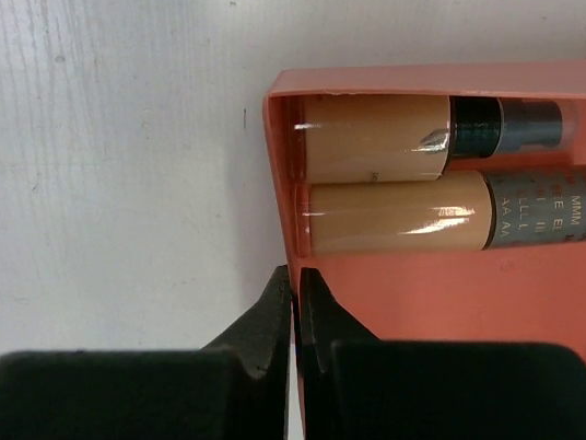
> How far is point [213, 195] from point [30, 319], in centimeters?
11.5 cm
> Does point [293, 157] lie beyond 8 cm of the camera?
yes
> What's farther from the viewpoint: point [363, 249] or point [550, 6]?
point [550, 6]
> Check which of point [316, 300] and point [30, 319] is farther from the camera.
point [30, 319]
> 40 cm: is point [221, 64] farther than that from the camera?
no
